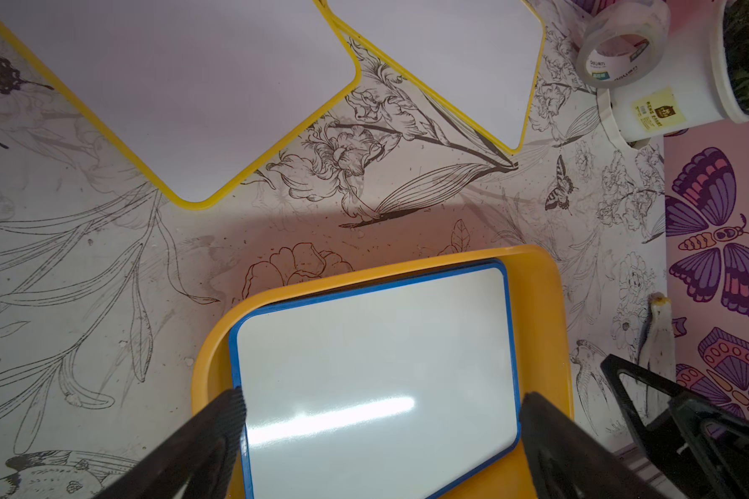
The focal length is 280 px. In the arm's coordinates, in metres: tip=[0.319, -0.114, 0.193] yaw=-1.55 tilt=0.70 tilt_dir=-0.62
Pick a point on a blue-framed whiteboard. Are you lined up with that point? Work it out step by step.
Blue-framed whiteboard: at (375, 373)
Going straight down, the gripper lands at: (297, 326)
Gap right in the picture ≈ 0.073 m
Gap up in the picture ≈ -0.048 m
Picture right, in the arm's axes = (cos(yaw), sin(yaw)) = (cos(-1.55), sin(-1.55)) = (0.021, -1.000)
Picture up, in the arm's axes = (-sin(yaw), cos(yaw)) = (1.000, 0.021)
Move = gap right × picture right + gap up × picture up = 0.073 × (0.021, -1.000) + (-0.048) × (1.000, 0.021) = (-0.046, -0.074) m
Goal = tip + move = (0.319, -0.114) + (-0.046, -0.074) = (0.273, -0.188) m
Length of the move = √((-0.046)² + (-0.074)²) = 0.087 m
Lined up (within 0.02 m)? 0.087 ≥ 0.02, so no
